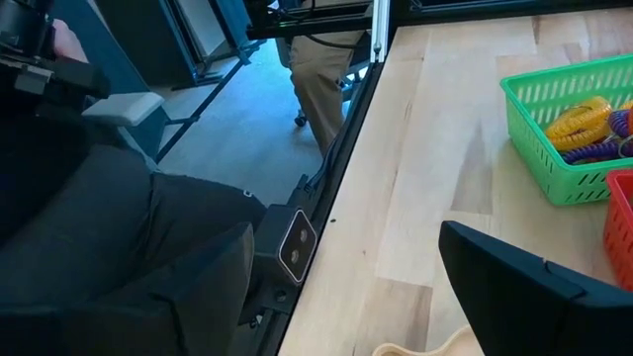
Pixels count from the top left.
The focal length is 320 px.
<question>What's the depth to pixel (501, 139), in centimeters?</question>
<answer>30.4 centimeters</answer>
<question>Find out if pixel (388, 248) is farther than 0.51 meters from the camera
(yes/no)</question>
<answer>No</answer>
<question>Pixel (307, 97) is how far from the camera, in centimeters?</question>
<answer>104.9 centimeters</answer>
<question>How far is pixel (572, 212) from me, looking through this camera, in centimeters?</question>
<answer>24.0 centimeters</answer>
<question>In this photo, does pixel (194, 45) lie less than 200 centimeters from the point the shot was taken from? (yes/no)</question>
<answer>No</answer>
